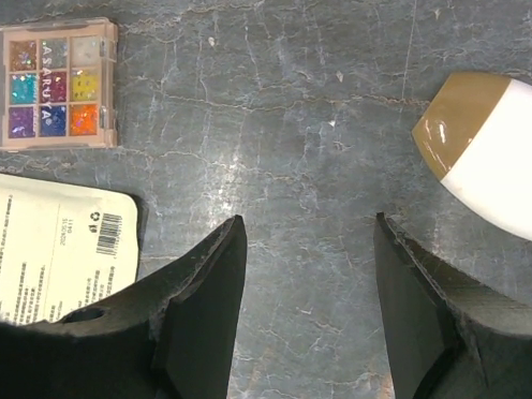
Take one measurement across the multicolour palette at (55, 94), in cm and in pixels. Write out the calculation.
Real size ≈ 7.0 cm
Edges: (55, 23), (55, 147)
Apparent size = 147 - 23 = 124 px
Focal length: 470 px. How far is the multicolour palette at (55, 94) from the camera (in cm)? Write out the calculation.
Distance = focal length · real size / apparent size = 470 · 7.0 / 124 = 26.5 cm
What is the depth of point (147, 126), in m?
0.255
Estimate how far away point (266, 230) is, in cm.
24.2
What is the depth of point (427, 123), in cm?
21.1
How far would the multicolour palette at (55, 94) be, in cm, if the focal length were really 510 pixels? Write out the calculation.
Distance = focal length · real size / apparent size = 510 · 7.0 / 124 = 28.8 cm
